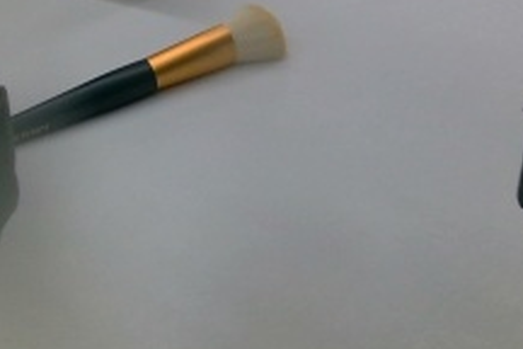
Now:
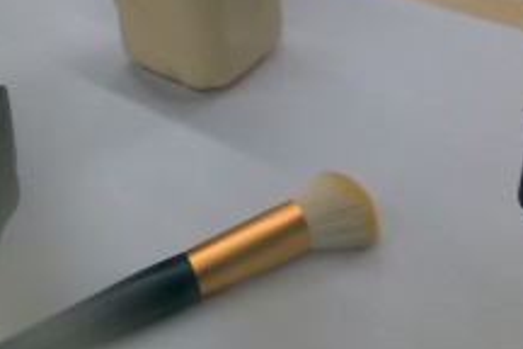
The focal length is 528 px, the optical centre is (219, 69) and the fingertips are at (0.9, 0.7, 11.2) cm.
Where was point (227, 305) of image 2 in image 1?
[177, 97]
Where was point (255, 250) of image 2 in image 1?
[196, 56]
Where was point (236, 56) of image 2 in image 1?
out of view
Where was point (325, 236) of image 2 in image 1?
[246, 47]
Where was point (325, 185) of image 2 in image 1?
[245, 13]
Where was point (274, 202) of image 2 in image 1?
[209, 26]
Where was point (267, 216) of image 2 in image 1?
[205, 34]
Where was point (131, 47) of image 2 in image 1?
out of view
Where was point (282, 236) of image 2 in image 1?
[215, 47]
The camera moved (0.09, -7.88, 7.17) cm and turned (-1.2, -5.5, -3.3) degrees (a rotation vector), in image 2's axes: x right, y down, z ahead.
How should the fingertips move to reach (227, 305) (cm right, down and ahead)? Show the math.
Match in image 1: (177, 97)
Lens distortion: small
With the camera's turn undone = (177, 97) rotated by (1.2, 5.5, 3.3) degrees = (227, 85)
Disparity in y = 85 - 305 = -220 px
Pixels from centre = 85 - 69 = 16 px
Depth = (focal length * move down - pixels from centre * move ahead) / disparity = (528 * (-7.88) - 16 * 7.17) / (-220) = (-4160.64 - 114.72) / (-220) = -4275.36 / (-220) = 19.4 cm
Right of the camera = (x - centre x) * depth / focal length = (227 - 219) * 19.4 / 528 = 0.3 cm
Down from the camera = (y - centre y) * depth / focal length = (305 - 69) * 19.4 / 528 = 8.7 cm
From the fingertips = (right, down, depth) - fingertips = (0.3, 8.7, 19.4) - (0.9, 0.7, 11.2) = (-0.6, 8.0, 8.2) cm
Would closing now pinch that exact spot? no
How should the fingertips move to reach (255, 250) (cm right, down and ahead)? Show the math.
Match in image 1: (196, 56)
Lens distortion: small
With the camera's turn undone = (196, 56) rotated by (1.2, 5.5, 3.3) degrees = (248, 45)
Disparity in y = 45 - 250 = -205 px
Pixels from centre = 45 - 69 = -24 px
Depth = (focal length * move down - pixels from centre * move ahead) / disparity = (528 * (-7.88) - (-24) * 7.17) / (-205) = (-4160.64 - (-172.08)) / (-205) = -3988.56 / (-205) = 19.5 cm
Right of the camera = (x - centre x) * depth / focal length = (255 - 219) * 19.5 / 528 = 1.3 cm
Down from the camera = (y - centre y) * depth / focal length = (250 - 69) * 19.5 / 528 = 6.7 cm
From the fingertips = (right, down, depth) - fingertips = (1.3, 6.7, 19.5) - (0.9, 0.7, 11.2) = (0.4, 6.0, 8.3) cm
Would closing now pinch that exact spot? no
